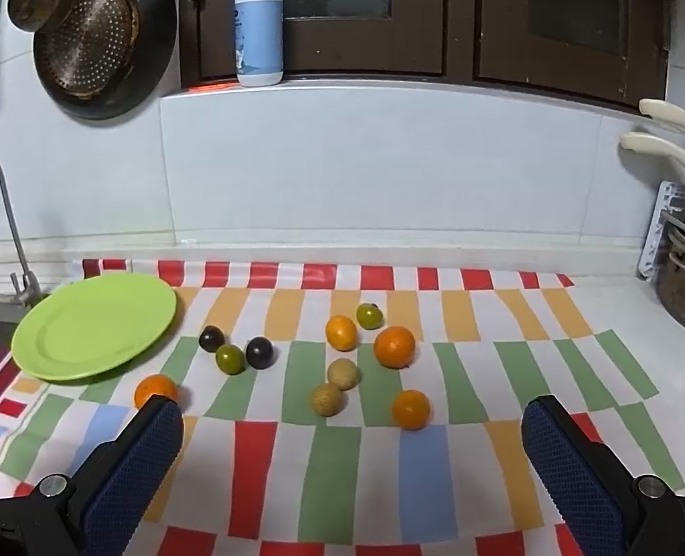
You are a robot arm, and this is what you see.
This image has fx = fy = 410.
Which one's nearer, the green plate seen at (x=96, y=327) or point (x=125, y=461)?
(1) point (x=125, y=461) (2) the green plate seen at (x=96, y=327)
1
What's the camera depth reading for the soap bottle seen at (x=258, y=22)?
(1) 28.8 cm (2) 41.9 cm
2
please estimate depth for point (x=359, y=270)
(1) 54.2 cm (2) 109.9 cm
1
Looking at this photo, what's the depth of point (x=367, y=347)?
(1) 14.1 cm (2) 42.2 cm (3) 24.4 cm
2
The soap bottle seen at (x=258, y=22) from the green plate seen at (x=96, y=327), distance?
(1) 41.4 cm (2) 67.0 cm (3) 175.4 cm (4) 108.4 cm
1
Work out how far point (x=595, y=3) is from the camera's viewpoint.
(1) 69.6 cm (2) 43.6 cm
2
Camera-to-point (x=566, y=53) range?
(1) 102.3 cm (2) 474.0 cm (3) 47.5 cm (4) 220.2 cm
3
